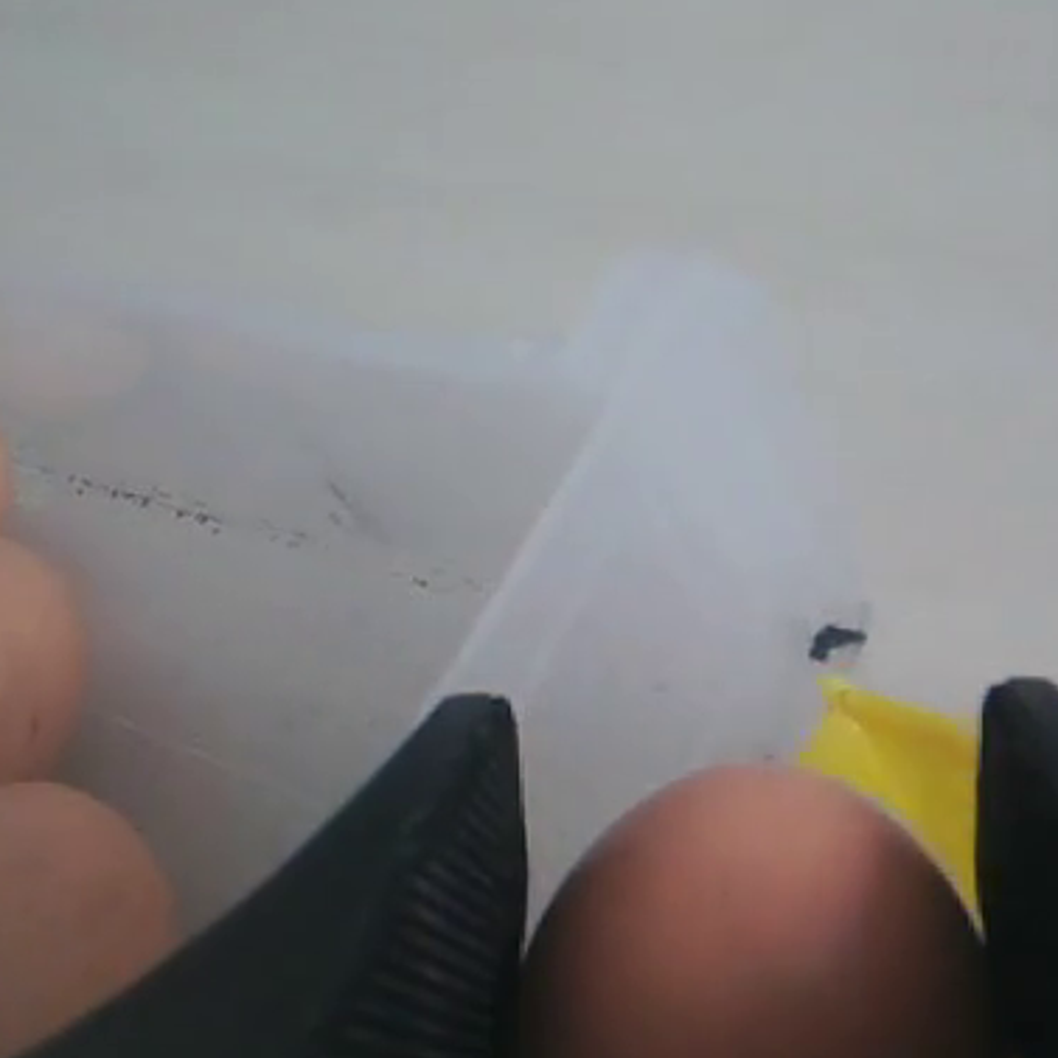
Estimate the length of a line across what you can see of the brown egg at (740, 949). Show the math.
Actual size ~ 2.5 cm
Edges: (531, 949), (980, 949)
Size in the image = 980 - 531 = 449 px
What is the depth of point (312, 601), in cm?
23.8
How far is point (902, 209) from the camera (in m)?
0.270
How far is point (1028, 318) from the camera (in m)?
0.243
